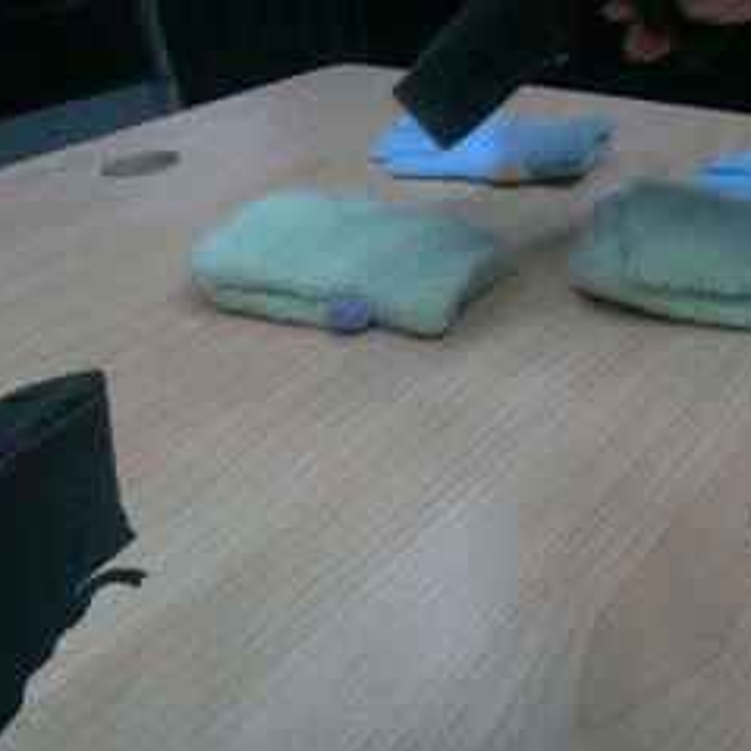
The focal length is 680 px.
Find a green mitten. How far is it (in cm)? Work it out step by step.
Location: (318, 259)
Edges: (201, 238), (484, 285)
Apparent size = √((484 - 201)² + (285 - 238)²) = 287 px
True size ≈ 11.0 cm
Depth = focal length · true size / apparent size = 680 · 11.0 / 287 = 26.1 cm
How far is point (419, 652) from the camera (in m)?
0.142
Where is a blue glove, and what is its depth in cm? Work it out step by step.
Location: (510, 149)
Edges: (372, 149), (604, 153)
Apparent size = √((604 - 372)² + (153 - 149)²) = 232 px
True size ≈ 12.7 cm
Depth = focal length · true size / apparent size = 680 · 12.7 / 232 = 37.2 cm
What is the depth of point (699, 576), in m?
0.150
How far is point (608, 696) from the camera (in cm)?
13.1
